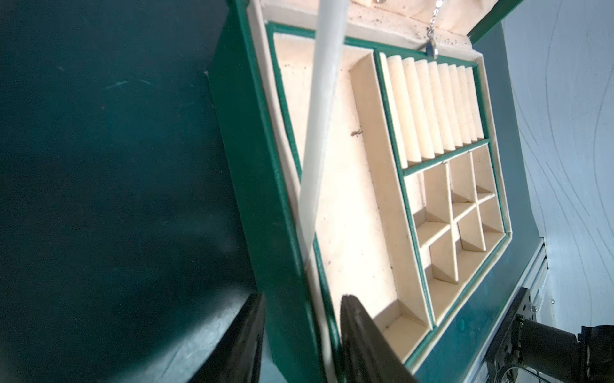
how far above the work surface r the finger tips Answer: Roughly 0.048 metres.
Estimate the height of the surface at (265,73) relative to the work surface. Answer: Roughly 0.065 metres.
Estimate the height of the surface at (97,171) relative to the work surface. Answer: Roughly 0.000 metres.
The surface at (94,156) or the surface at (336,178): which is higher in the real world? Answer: The surface at (336,178).
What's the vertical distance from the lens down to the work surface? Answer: Roughly 0.132 metres.
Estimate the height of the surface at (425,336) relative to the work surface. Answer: Roughly 0.066 metres.
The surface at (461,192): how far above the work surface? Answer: Roughly 0.054 metres.
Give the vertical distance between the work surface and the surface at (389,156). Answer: Roughly 0.063 metres.
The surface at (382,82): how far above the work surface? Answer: Roughly 0.064 metres.
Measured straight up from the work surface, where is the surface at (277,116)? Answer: Roughly 0.066 metres.
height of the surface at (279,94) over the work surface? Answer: Roughly 0.067 metres.
